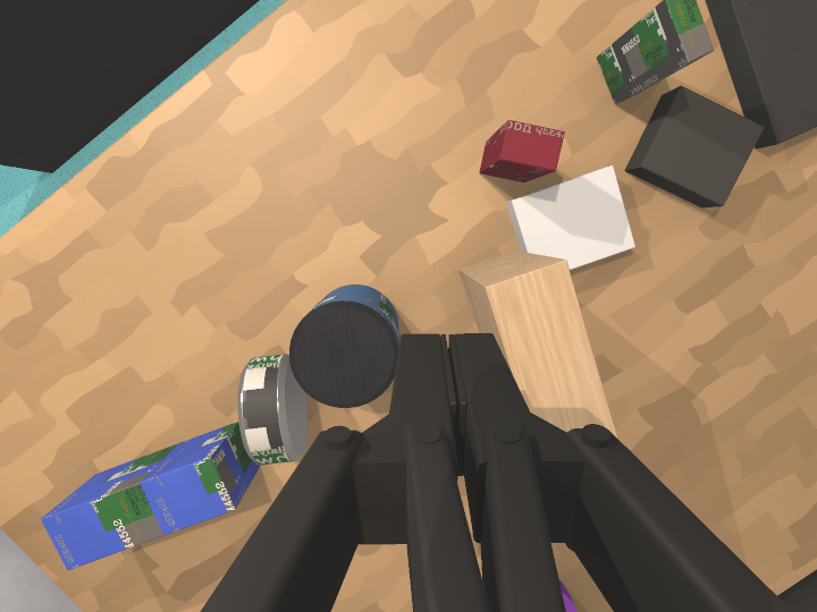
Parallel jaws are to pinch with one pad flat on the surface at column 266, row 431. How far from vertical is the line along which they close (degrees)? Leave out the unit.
3
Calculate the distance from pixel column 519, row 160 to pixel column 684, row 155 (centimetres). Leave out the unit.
15.5
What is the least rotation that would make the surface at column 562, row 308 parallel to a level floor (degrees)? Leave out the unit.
0
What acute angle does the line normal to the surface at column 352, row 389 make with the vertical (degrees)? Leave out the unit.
0
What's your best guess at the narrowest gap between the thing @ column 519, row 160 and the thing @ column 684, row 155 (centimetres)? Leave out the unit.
8.1
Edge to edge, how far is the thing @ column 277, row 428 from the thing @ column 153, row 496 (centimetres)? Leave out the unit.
2.2
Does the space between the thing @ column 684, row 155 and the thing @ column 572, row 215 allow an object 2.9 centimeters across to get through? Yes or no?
no
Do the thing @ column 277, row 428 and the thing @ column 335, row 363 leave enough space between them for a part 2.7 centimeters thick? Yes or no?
no
